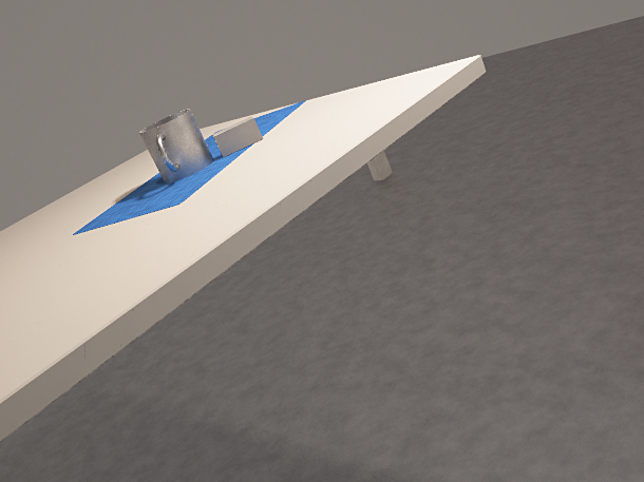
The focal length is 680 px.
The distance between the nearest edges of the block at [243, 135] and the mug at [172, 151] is 15 millimeters.
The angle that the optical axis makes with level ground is 20°.
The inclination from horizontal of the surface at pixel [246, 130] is 90°.
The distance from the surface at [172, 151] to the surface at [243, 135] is 118 millimeters.
